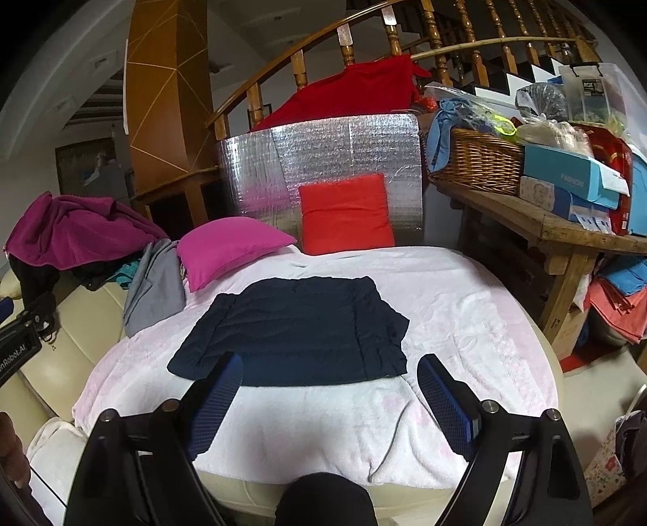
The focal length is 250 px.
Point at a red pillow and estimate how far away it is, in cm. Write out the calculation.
Position in the image: (344, 214)
Edges: (302, 219), (388, 209)
Apparent size = sqrt((388 - 302)**2 + (219 - 209)**2) = 87 px
Real size ~ 38.9 cm
Depth = focal length * real size / apparent size = 250 * 38.9 / 87 = 111.8 cm
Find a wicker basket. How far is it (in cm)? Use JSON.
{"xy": [484, 161], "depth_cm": 62.8}
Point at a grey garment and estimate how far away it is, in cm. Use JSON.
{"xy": [156, 293], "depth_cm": 74.4}
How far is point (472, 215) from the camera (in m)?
1.09
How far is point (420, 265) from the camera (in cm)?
80.3
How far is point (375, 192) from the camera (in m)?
1.07
